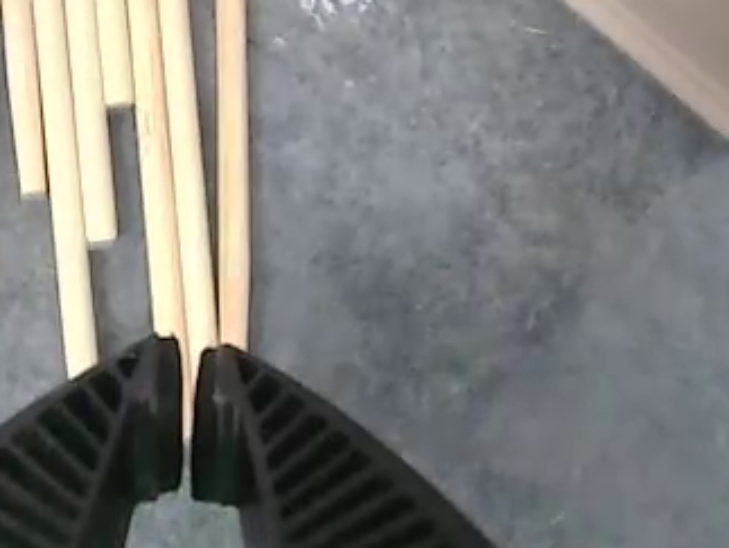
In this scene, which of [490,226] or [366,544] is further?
[490,226]

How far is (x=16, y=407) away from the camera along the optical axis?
178 mm

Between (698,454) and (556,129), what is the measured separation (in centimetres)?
6.8

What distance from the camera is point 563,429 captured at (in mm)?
199

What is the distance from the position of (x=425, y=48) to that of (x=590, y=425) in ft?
0.257

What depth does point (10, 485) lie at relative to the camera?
99mm

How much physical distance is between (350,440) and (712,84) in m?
0.123

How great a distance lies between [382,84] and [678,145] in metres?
0.060

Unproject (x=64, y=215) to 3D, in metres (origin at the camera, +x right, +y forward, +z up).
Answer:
(-0.054, 0.179, 0.010)

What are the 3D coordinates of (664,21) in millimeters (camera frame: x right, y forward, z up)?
(55, 192, 47)

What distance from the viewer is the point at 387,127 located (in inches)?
7.67

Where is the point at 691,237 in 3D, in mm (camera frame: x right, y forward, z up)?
(64, 207, 7)

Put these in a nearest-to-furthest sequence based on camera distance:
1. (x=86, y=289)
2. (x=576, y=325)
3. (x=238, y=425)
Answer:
(x=238, y=425), (x=86, y=289), (x=576, y=325)

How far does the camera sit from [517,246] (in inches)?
7.85

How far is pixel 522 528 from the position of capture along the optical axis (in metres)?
0.196

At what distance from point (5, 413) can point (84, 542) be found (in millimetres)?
89

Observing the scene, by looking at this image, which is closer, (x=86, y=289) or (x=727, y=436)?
(x=86, y=289)

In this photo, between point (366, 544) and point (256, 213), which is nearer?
point (366, 544)

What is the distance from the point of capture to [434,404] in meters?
0.194

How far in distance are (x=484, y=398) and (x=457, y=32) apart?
71 mm

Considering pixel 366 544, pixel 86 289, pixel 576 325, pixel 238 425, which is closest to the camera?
pixel 366 544

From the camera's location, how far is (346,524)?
0.100 m

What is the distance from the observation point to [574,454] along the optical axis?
0.199m
